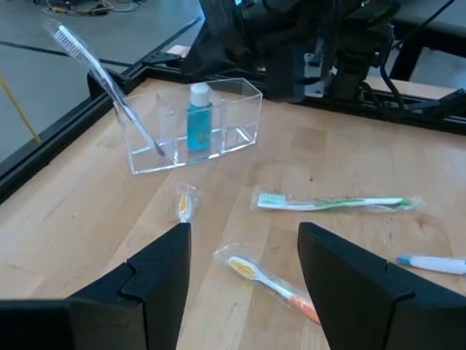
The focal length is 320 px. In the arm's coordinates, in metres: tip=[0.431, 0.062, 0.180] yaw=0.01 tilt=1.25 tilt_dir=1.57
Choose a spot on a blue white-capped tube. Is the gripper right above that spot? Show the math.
Blue white-capped tube: pixel (199, 117)
Going straight down, the gripper lands: below the picture
Offset right in the picture ≈ -0.025 m
Offset up in the picture ≈ 0.282 m
Picture right, in the arm's axes = (cos(yaw), sin(yaw)) = (cos(0.01), sin(0.01)) = (1.000, 0.010)
Picture up, in the arm's axes = (-sin(yaw), cos(yaw)) = (-0.010, 1.000)
Move = offset right · picture right + offset up · picture up = -0.025 · (1.000, 0.010) + 0.282 · (-0.010, 1.000) = (-0.028, 0.282) m
Target = tip + move = (0.431, 0.062) + (-0.028, 0.282) = (0.403, 0.344) m
Distance to move = √((-0.028)² + 0.282²) = 0.283 m
Lined up (within 0.02 m)? 0.283 ≥ 0.02, so no
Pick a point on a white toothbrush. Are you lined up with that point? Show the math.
White toothbrush: pixel (96, 68)
Going straight down, the gripper lands: below the picture
Offset right in the picture ≈ -0.141 m
Offset up in the picture ≈ 0.276 m
Picture right, in the arm's axes = (cos(yaw), sin(yaw)) = (cos(0.01), sin(0.01)) = (1.000, 0.010)
Picture up, in the arm's axes = (-sin(yaw), cos(yaw)) = (-0.010, 1.000)
Move = offset right · picture right + offset up · picture up = -0.141 · (1.000, 0.010) + 0.276 · (-0.010, 1.000) = (-0.144, 0.275) m
Target = tip + move = (0.431, 0.062) + (-0.144, 0.275) = (0.287, 0.337) m
Distance to move = √((-0.144)² + 0.275²) = 0.310 m
Lined up (within 0.02 m)? 0.310 ≥ 0.02, so no
